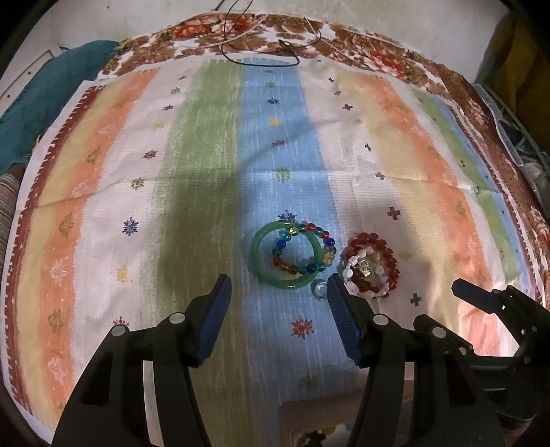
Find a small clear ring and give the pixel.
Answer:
[320, 288]

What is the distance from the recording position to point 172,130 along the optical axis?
275 mm

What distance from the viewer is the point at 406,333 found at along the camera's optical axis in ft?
0.226

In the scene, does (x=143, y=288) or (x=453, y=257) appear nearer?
(x=143, y=288)

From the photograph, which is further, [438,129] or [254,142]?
[438,129]

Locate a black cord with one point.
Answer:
[262, 65]

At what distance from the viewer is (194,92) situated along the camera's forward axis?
321 mm

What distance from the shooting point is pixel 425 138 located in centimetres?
35.9

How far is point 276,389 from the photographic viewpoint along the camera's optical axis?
157 mm

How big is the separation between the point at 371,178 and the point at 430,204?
11.7 centimetres

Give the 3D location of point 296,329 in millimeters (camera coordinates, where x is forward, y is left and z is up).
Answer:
(187, -17, -99)

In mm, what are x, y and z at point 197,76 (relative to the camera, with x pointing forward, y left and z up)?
(350, 177, 329)

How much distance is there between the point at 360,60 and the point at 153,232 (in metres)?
0.732

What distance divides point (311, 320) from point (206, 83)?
17.60 inches

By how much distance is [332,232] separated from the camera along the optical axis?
0.235m

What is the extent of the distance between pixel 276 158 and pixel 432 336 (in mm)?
257

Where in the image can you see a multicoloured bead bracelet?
[303,251]

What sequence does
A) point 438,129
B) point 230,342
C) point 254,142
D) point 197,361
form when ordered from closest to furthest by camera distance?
point 197,361
point 230,342
point 254,142
point 438,129

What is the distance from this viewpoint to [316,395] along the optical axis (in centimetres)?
15.9

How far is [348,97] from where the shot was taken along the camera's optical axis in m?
0.364
